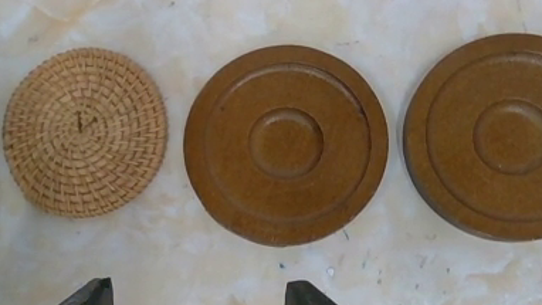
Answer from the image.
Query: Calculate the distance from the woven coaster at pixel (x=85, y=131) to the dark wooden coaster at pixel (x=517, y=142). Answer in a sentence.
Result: I'd say 233 millimetres.
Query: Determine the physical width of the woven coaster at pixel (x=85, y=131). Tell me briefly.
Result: Maybe 96 millimetres.
